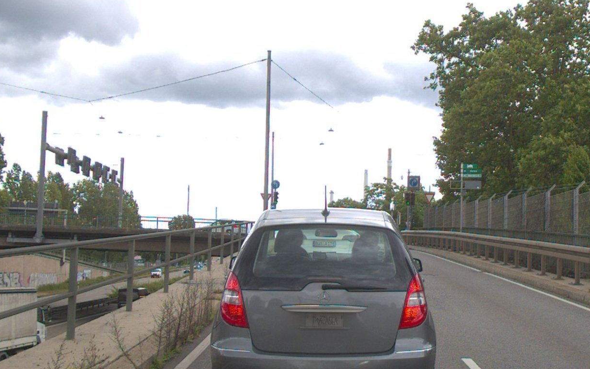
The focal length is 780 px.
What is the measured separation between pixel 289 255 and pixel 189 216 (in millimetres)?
49952

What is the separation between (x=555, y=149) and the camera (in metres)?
30.8

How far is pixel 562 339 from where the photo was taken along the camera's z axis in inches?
385

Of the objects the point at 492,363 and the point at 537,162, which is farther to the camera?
the point at 537,162

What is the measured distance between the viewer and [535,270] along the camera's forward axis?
66.8 ft

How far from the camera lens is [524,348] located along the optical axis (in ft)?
29.7

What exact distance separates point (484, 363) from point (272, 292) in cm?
340

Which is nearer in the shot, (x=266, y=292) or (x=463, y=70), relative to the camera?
(x=266, y=292)

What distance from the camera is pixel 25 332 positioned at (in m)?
31.6

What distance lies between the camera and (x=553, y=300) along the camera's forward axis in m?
14.3

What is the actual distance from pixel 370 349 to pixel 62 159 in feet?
193

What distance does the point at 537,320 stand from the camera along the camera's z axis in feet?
37.7

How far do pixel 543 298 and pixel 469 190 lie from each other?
88.2 ft

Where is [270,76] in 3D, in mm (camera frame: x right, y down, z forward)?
(-1558, -6748, 51843)

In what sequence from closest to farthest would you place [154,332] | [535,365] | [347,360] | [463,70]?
[347,360] → [535,365] → [154,332] → [463,70]

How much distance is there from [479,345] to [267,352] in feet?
14.5

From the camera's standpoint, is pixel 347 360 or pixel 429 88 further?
pixel 429 88

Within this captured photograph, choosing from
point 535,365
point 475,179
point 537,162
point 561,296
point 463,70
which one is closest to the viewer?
point 535,365

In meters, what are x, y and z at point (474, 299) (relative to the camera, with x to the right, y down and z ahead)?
(3.36, 2.06, 14.34)

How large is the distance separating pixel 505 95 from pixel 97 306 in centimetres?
5375

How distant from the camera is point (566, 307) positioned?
43.6 feet

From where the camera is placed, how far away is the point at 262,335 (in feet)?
18.6

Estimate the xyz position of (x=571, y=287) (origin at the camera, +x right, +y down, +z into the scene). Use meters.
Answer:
(5.63, 2.01, 15.42)
